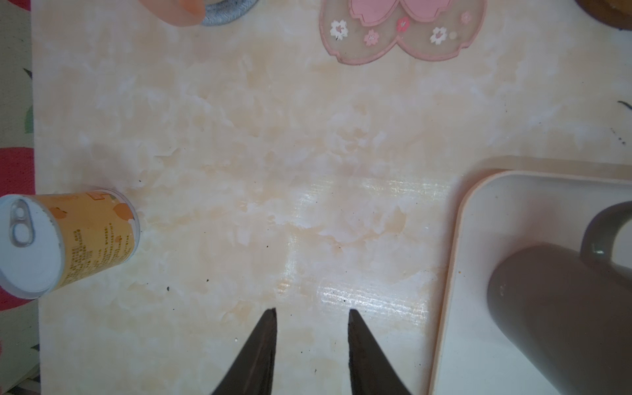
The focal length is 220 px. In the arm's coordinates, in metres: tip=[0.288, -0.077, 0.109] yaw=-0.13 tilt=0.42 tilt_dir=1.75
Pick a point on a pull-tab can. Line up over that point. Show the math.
Pull-tab can: pixel (68, 239)
Where the gripper would land: (327, 247)
Error right in the image ~ -0.188 m
Error up in the image ~ 0.016 m
Image right, in the arm's axes = (cos(yaw), sin(yaw)) = (cos(-0.13), sin(-0.13)) = (0.992, -0.130)
Image up, in the arm's axes = (-sin(yaw), cos(yaw)) = (0.130, 0.992)
Move = error right * image right + error up * image up = -0.188 * (0.992, -0.130) + 0.016 * (0.130, 0.992) = (-0.184, 0.040) m
New position = tip + move = (0.288, -0.077) + (-0.184, 0.040) = (0.104, -0.037) m
Length of the move = sqrt((-0.184)**2 + 0.040**2) = 0.188 m
Lined up before moving (within 0.02 m)? 0.188 >= 0.02, so no
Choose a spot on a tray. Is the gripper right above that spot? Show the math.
Tray: pixel (479, 274)
Where the gripper would land: (327, 247)
Error right in the image ~ 0.120 m
Error up in the image ~ -0.015 m
Image right, in the arm's axes = (cos(yaw), sin(yaw)) = (cos(-0.13), sin(-0.13)) = (0.992, -0.130)
Image up, in the arm's axes = (-sin(yaw), cos(yaw)) = (0.130, 0.992)
Move = error right * image right + error up * image up = 0.120 * (0.992, -0.130) + (-0.015) * (0.130, 0.992) = (0.117, -0.030) m
New position = tip + move = (0.288, -0.077) + (0.117, -0.030) = (0.405, -0.107) m
Length of the move = sqrt(0.117**2 + (-0.030)**2) = 0.121 m
Lined up (within 0.02 m)? 0.121 >= 0.02, so no
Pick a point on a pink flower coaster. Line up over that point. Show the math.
Pink flower coaster: pixel (400, 30)
Where the gripper would land: (327, 247)
Error right in the image ~ 0.058 m
Error up in the image ~ 0.161 m
Image right, in the arm's axes = (cos(yaw), sin(yaw)) = (cos(-0.13), sin(-0.13)) = (0.992, -0.130)
Image up, in the arm's axes = (-sin(yaw), cos(yaw)) = (0.130, 0.992)
Move = error right * image right + error up * image up = 0.058 * (0.992, -0.130) + 0.161 * (0.130, 0.992) = (0.078, 0.152) m
New position = tip + move = (0.288, -0.077) + (0.078, 0.152) = (0.366, 0.075) m
Length of the move = sqrt(0.078**2 + 0.152**2) = 0.171 m
Lined up before moving (within 0.02 m)? 0.171 >= 0.02, so no
